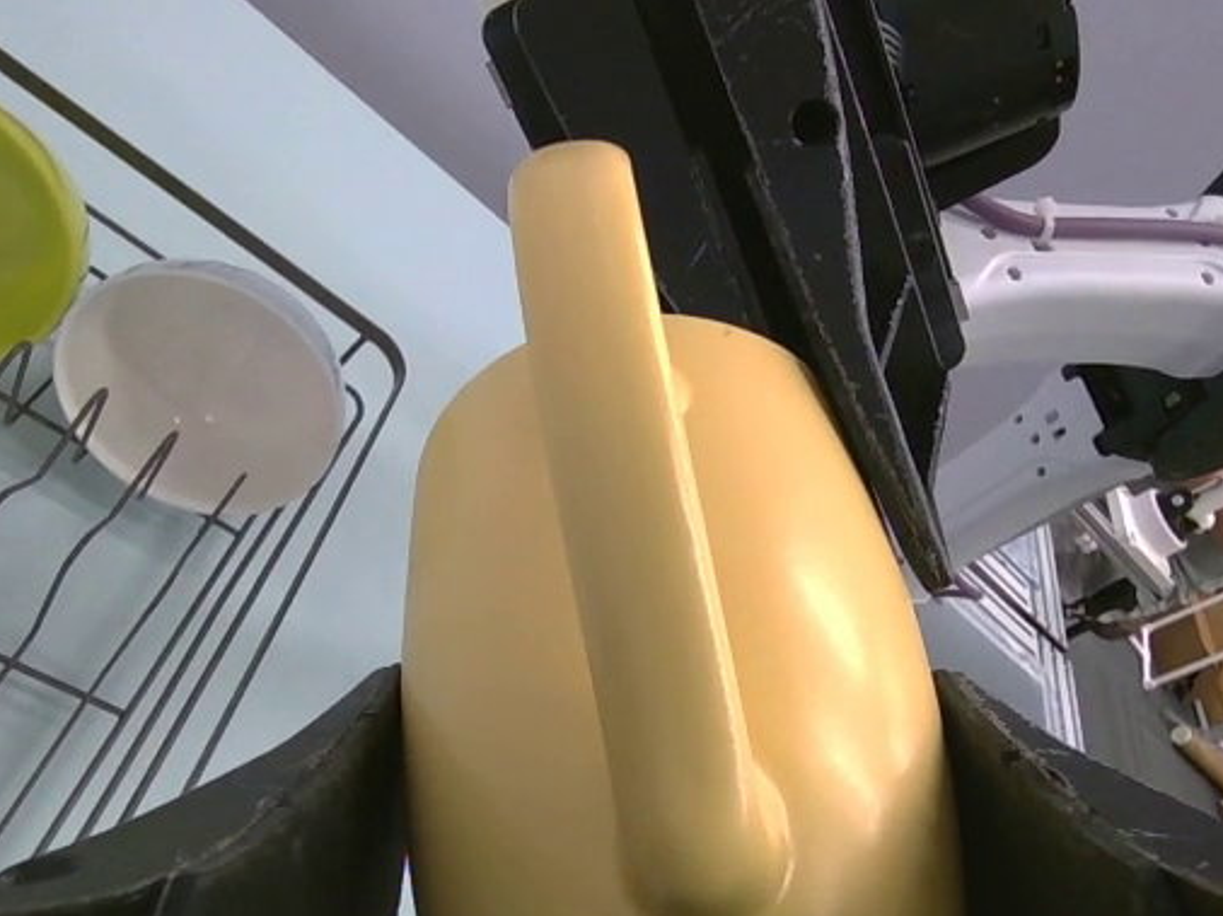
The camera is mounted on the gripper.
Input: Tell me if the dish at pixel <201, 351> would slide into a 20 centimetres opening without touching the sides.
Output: yep
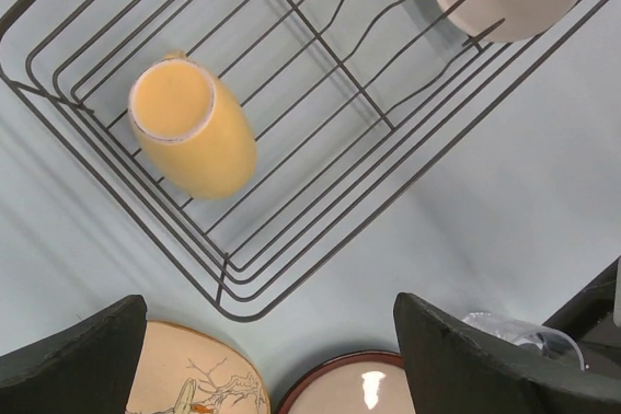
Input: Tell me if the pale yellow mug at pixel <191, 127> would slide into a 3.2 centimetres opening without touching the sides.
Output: nope
